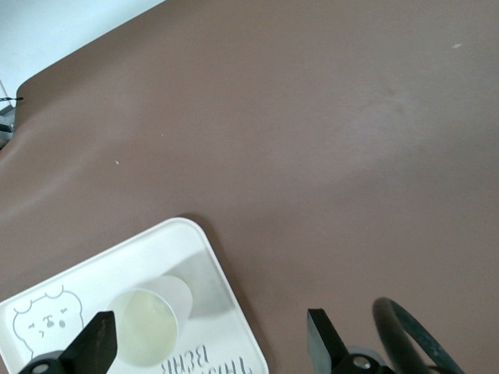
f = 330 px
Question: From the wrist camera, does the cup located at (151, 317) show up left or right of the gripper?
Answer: Left.

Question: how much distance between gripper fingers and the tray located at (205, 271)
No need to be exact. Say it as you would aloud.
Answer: Twenty-one centimetres.

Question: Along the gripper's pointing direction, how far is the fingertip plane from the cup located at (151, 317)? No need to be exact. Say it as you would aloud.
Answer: Eighteen centimetres.

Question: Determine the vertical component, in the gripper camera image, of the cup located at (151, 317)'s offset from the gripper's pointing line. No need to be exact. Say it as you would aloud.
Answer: Down by nine centimetres.

